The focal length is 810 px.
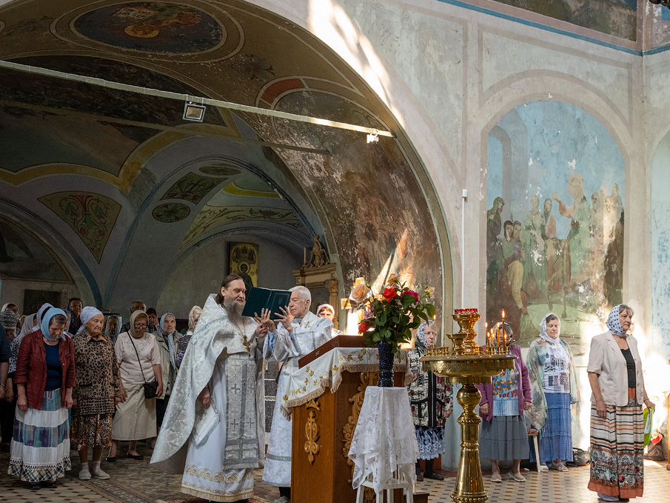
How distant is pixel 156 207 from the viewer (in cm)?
1626

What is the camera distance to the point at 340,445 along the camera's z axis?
497 cm

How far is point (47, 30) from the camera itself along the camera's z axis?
31.4 feet

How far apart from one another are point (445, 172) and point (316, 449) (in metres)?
5.49

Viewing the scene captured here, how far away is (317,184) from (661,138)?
496cm

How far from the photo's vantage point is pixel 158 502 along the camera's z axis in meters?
7.09

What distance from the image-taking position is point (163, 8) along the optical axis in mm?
9197

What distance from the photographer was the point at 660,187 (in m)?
11.8

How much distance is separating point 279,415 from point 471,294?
3705mm

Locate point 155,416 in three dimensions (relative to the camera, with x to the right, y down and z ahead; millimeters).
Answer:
(-2245, 2068, 10125)

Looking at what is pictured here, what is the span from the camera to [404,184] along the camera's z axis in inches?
405

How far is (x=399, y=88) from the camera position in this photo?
9689 mm

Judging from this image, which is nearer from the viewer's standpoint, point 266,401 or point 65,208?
point 266,401

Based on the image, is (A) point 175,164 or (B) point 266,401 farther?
(A) point 175,164

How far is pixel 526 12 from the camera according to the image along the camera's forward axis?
10727 millimetres

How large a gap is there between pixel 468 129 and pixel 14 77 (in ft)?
23.0

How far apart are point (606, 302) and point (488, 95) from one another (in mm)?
3354

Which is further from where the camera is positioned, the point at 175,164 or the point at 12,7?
the point at 175,164

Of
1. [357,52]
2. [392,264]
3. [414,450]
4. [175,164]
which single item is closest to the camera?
[414,450]

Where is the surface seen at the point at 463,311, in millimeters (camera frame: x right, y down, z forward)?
(741, 348, 4710)

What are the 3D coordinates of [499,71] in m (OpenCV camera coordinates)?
(2.11, -2.31, 10.51)

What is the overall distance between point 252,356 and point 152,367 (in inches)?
113

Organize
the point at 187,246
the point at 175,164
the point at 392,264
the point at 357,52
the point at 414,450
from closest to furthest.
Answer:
the point at 414,450
the point at 357,52
the point at 392,264
the point at 175,164
the point at 187,246
